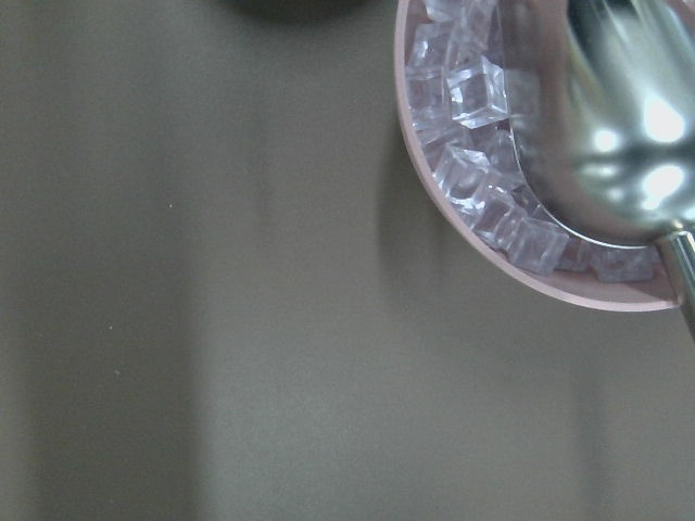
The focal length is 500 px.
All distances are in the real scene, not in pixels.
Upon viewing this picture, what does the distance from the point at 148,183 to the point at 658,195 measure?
0.803ft

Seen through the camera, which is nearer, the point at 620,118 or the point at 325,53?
the point at 620,118

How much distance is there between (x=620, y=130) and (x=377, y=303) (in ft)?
0.50

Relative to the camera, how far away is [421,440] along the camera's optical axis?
30.0cm

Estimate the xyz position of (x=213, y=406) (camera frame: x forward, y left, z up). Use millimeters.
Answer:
(287, 77, -85)

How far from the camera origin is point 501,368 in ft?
0.99

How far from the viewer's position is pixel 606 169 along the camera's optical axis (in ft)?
0.66

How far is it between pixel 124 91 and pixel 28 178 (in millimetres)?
70

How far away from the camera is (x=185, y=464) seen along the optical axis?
28.8 cm

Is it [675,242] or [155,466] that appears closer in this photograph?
[675,242]

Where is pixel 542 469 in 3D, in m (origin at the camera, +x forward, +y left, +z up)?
(0.309, -0.119, -0.130)

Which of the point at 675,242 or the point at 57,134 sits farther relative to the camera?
the point at 57,134

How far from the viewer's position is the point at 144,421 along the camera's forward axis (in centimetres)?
28.5

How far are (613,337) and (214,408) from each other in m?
0.24

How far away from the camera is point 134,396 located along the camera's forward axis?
28.3 centimetres

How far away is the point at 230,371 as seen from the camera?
0.941 feet

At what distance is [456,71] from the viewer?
0.23 m

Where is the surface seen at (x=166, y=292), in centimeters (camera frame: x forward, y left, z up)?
(28.1, 10.2, -1.9)

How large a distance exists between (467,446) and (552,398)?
59mm

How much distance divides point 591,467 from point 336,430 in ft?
0.53

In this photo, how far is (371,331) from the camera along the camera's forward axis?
0.29 metres

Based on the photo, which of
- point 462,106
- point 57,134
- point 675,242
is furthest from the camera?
point 57,134

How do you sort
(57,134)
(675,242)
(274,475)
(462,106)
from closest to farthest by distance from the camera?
(675,242) < (462,106) < (57,134) < (274,475)
